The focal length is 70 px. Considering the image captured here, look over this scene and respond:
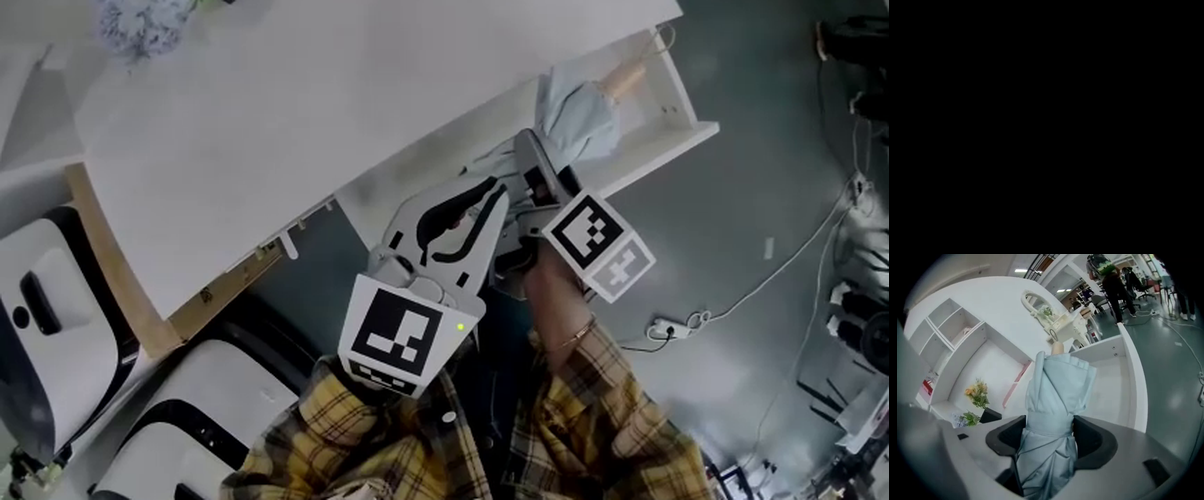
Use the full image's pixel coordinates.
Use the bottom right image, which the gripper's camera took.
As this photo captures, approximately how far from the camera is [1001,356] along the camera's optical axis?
0.607 metres

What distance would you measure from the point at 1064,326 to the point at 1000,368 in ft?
2.587

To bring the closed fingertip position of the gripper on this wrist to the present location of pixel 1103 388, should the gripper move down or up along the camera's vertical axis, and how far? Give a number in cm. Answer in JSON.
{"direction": "up", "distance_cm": 2.4}

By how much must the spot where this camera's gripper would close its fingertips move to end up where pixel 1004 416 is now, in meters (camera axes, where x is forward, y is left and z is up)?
(0.254, 0.260, -0.163)

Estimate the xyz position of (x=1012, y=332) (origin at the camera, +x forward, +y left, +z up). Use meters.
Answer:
(0.662, 0.411, 0.511)

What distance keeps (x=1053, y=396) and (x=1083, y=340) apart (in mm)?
845

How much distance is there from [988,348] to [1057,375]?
2.612 feet

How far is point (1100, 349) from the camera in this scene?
22.4cm

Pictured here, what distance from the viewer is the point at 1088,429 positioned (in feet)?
0.213

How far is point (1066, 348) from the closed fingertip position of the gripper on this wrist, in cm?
23.9

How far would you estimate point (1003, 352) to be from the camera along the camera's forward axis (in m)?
0.619

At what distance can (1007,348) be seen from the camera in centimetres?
54.7

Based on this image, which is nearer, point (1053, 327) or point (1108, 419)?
point (1108, 419)

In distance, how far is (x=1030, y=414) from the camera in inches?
3.35

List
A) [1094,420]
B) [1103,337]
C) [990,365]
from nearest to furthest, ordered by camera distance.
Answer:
[1094,420]
[990,365]
[1103,337]

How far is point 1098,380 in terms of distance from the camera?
229 millimetres

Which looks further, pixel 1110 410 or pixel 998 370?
pixel 998 370

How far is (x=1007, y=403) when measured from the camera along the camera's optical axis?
0.438 metres

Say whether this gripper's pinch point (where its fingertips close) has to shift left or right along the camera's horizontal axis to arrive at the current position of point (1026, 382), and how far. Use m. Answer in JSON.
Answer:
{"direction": "left", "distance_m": 0.127}

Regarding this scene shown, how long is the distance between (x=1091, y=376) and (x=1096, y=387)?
0.535 ft

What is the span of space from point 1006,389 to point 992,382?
0.480ft

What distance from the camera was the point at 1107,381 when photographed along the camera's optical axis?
198 mm

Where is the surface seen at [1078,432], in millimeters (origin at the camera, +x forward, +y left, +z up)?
(81, -39, -71)

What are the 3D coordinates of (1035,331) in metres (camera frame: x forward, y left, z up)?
(0.826, 0.199, 0.622)

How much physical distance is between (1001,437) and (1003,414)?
455 mm

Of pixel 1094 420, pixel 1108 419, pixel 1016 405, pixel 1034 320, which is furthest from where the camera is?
pixel 1034 320

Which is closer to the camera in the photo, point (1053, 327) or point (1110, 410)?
point (1110, 410)
